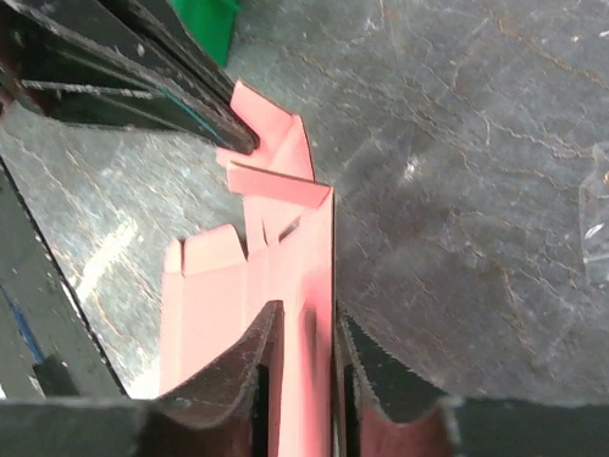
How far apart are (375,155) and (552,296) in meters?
0.111

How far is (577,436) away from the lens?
3.1cm

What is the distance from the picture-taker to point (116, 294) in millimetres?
340

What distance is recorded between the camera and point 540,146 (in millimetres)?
220

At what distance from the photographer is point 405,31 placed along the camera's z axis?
0.250m

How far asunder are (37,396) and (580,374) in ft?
1.243

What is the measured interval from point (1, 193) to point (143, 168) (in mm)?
158

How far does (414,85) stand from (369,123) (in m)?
0.030

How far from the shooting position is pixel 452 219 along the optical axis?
0.237 m

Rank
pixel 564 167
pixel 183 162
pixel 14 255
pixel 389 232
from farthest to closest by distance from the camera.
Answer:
pixel 14 255 > pixel 183 162 > pixel 389 232 > pixel 564 167

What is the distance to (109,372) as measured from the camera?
0.342 m

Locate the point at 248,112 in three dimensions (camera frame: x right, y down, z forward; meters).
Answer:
(-0.019, -0.039, 0.165)

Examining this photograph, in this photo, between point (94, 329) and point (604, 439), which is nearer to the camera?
point (604, 439)

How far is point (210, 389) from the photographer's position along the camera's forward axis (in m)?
0.082

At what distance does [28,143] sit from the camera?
0.387 meters

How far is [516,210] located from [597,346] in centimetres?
7.1

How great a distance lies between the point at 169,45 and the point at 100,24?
0.022 meters

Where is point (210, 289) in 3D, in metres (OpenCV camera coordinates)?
(-0.058, 0.038, 0.297)

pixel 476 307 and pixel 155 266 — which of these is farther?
pixel 155 266

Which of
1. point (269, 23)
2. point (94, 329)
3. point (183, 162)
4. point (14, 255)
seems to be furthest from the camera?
point (14, 255)

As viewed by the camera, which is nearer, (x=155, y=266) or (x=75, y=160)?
(x=155, y=266)

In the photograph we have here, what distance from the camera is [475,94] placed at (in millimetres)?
233

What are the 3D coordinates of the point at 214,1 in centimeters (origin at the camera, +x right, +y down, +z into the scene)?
(-4.9, -12.4, 26.7)
